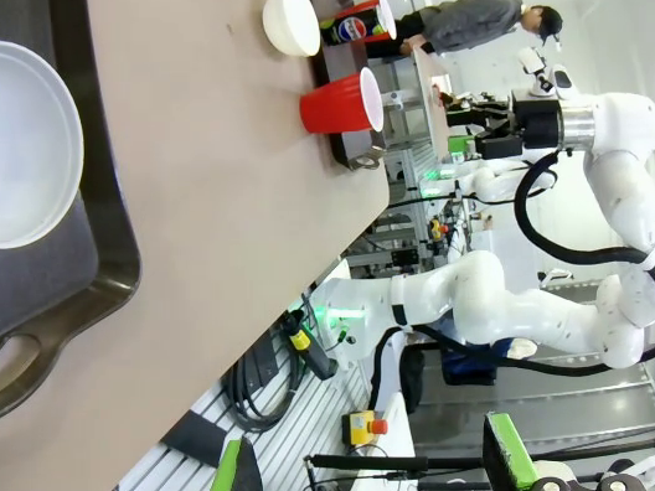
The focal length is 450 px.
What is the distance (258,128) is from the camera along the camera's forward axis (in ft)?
1.91

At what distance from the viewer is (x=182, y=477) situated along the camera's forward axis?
61.5 cm

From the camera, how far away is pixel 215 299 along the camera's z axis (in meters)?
0.46

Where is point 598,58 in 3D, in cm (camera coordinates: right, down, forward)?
(269.7, -192.0, 369.1)

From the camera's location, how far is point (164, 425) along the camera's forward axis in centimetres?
36.1

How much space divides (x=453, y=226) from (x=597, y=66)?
2.65m

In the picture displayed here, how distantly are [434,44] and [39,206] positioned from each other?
94.86 inches

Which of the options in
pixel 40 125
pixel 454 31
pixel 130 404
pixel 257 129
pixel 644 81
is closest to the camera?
pixel 40 125

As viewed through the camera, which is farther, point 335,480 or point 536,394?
point 536,394

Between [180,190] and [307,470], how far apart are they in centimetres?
68.6

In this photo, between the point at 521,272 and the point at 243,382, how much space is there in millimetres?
1931

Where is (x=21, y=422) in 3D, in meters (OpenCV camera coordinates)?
(-0.205, 0.114, 0.234)

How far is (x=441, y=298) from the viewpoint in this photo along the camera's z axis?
0.98 m

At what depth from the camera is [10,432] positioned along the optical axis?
22.3cm

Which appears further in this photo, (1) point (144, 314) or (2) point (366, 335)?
(2) point (366, 335)

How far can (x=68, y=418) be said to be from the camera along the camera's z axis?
276 mm

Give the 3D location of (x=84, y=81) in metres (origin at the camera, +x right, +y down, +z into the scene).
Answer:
(-0.174, -0.120, 0.278)

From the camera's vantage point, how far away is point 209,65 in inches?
18.91

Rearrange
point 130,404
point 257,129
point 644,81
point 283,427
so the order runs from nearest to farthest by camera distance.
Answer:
1. point 130,404
2. point 257,129
3. point 283,427
4. point 644,81

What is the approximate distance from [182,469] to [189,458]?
0.02 m

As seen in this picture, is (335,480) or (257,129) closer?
(257,129)

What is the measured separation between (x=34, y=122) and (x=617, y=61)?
454.7cm

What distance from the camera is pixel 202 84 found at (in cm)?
47.0
